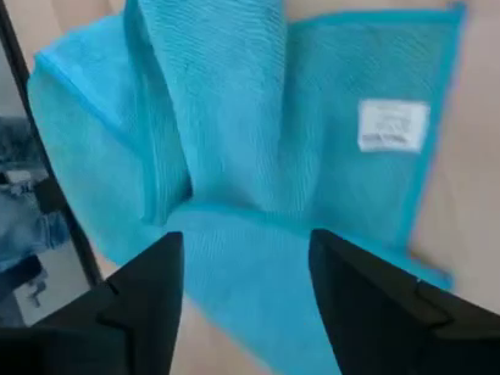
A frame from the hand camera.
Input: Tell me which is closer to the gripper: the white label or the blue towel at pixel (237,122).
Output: The blue towel
